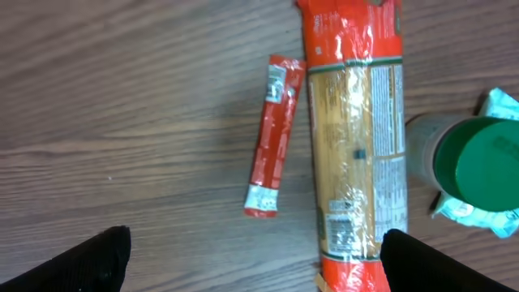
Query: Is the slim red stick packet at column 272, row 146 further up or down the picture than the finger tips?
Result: up
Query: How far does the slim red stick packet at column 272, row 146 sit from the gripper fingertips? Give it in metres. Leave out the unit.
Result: 0.160
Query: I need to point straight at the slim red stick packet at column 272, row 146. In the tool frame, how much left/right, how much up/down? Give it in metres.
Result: right: 0.013, down: 0.034
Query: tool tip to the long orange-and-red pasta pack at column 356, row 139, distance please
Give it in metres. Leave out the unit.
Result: 0.160
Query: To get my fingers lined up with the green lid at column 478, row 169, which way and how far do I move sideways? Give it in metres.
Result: right: 0.152
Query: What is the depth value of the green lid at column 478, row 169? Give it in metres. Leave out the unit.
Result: 0.179
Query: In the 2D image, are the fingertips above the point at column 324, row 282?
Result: yes
